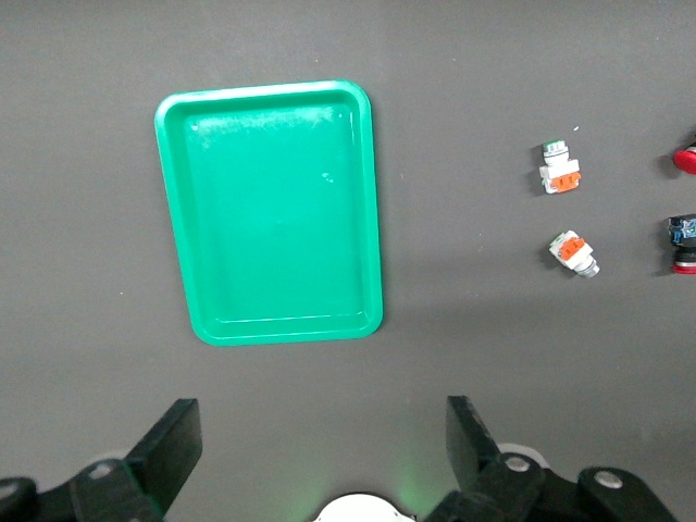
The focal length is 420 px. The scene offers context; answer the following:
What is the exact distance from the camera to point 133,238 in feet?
1.89

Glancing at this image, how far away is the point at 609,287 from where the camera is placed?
1.922ft

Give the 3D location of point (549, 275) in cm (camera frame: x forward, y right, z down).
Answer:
(58.2, 27.5, 1.4)

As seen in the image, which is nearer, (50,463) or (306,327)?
(306,327)

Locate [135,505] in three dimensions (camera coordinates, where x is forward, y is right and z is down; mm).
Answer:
(86, -44, 49)

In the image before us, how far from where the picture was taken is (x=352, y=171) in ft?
1.79

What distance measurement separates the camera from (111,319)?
2.001 ft

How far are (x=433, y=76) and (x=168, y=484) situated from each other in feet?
1.70

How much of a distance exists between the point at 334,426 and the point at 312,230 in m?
0.31

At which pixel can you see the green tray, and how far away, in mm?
[174, 218], 540 mm

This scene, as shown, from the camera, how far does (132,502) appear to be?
0.285 feet

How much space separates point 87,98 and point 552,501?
0.64 m

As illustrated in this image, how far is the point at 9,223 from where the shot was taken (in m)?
0.57

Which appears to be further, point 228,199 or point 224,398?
point 224,398

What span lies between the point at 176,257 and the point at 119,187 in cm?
11.7

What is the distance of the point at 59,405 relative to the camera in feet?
2.13

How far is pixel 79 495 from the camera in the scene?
0.10 metres

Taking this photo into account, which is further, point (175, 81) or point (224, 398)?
point (224, 398)
